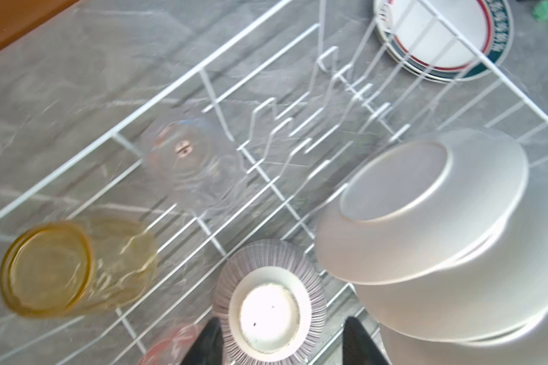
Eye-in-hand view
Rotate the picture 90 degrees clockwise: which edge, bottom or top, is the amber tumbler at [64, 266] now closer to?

top

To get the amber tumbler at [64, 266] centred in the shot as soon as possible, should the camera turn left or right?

left

